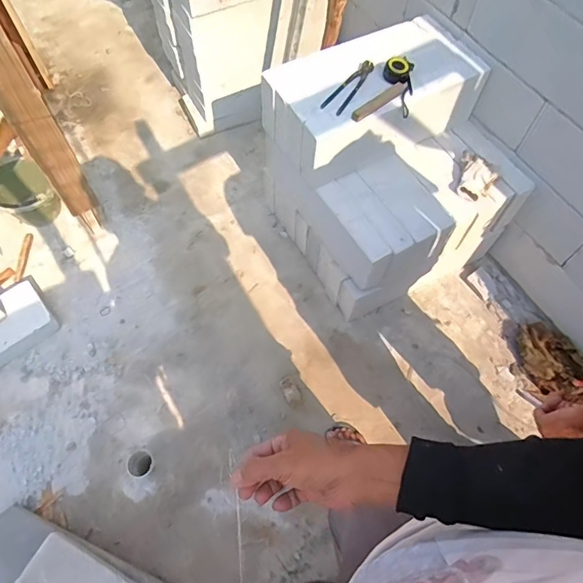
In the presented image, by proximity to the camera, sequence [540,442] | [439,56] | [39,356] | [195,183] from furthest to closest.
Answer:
[195,183], [39,356], [439,56], [540,442]

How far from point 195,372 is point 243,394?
173mm

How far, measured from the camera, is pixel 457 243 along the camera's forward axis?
147.5 cm

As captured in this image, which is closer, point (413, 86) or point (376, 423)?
point (413, 86)

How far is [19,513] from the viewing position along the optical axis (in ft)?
4.201

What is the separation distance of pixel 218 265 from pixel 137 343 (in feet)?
1.340

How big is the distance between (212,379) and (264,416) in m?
0.206

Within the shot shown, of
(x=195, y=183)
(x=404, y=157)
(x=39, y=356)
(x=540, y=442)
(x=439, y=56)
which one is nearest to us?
(x=540, y=442)

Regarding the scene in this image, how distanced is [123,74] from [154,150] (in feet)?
1.473

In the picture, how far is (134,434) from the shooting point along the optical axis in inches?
56.42

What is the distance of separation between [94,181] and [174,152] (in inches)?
12.99

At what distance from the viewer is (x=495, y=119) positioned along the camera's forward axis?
1.368 m

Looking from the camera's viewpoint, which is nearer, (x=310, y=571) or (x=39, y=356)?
(x=310, y=571)

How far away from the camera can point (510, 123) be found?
133.6 cm

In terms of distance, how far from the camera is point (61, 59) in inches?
81.49

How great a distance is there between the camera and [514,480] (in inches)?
16.37

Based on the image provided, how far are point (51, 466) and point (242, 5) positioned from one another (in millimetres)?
1543

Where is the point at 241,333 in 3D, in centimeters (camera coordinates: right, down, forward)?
(-17.1, 14.5, 160.3)

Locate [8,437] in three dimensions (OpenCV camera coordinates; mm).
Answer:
(-853, 440, 1407)

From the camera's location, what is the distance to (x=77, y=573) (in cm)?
112.8

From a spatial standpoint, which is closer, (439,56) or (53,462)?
(439,56)

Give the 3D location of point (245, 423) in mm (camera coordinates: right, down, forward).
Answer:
(-142, 411, 1446)

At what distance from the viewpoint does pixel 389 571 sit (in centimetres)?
42.8
